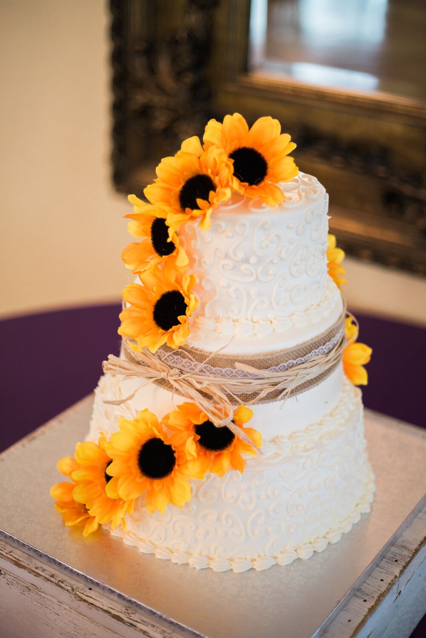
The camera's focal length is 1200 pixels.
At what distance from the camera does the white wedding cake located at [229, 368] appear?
Maybe 118.6 centimeters.
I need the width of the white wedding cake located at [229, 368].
Roughly 25.6 centimeters.
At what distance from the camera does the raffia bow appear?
Looks like 118.7 centimeters.
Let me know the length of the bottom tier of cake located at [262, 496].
Probably 27.6 centimeters.
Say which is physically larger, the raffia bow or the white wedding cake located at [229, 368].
In real life, the white wedding cake.
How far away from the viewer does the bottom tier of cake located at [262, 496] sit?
Roughly 123.3 centimeters.
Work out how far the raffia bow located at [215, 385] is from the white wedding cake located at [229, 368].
The distance is about 2.1 centimeters.
